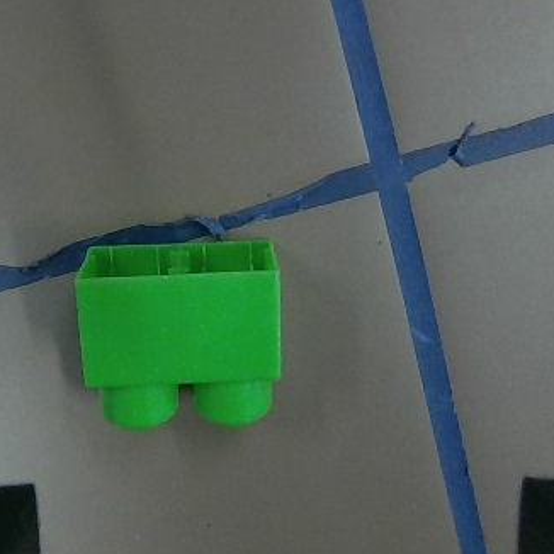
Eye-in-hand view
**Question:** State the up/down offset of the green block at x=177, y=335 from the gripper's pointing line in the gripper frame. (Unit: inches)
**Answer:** 0.5 in up

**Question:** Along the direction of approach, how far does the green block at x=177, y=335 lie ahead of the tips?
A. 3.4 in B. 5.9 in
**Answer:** A

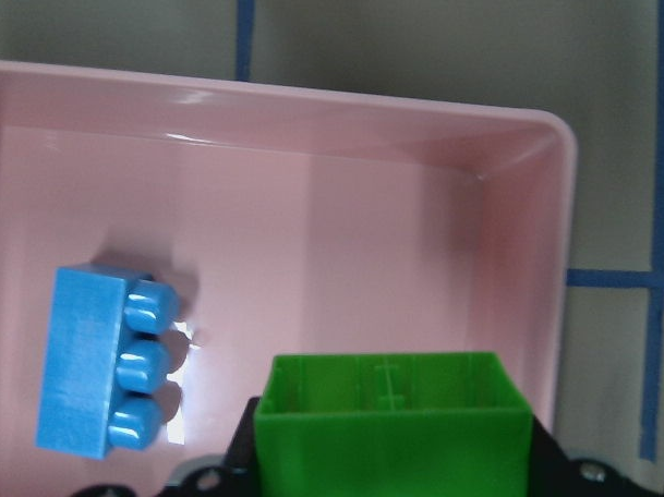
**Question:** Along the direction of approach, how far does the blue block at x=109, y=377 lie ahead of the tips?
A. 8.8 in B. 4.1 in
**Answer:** B

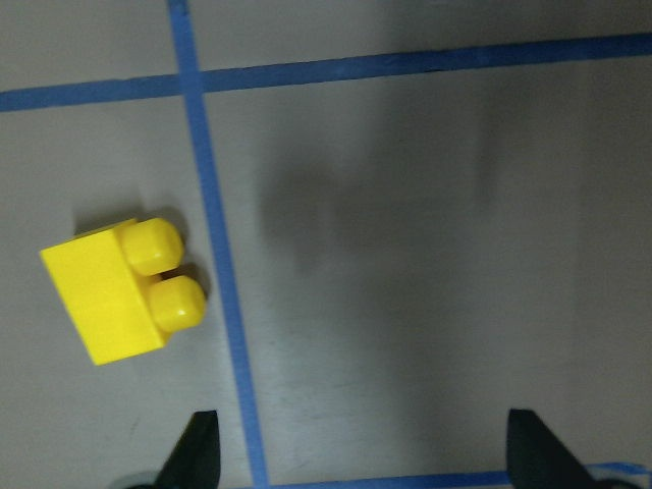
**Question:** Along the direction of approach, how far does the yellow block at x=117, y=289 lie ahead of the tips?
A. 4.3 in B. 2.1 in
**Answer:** B

